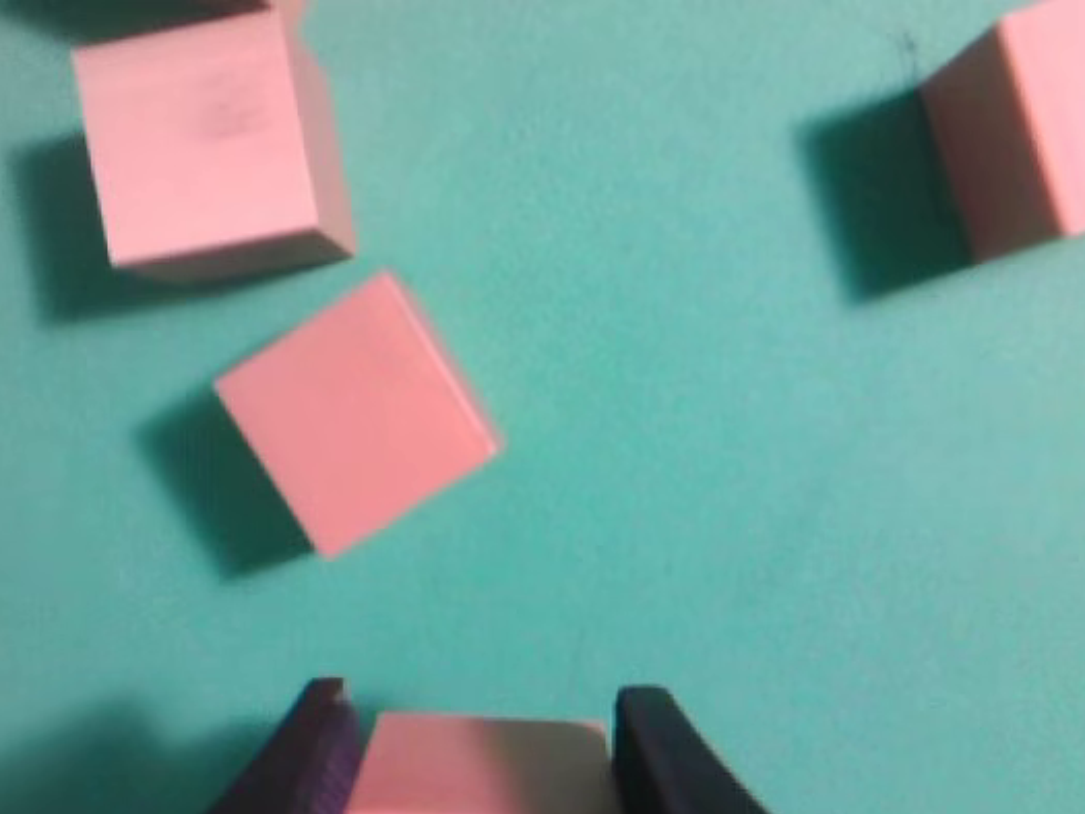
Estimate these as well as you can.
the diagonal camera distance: 14.3 centimeters.
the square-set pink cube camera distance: 14.1 centimeters.
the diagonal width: 3.1 centimeters.
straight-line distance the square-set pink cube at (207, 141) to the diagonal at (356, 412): 4.3 centimeters.
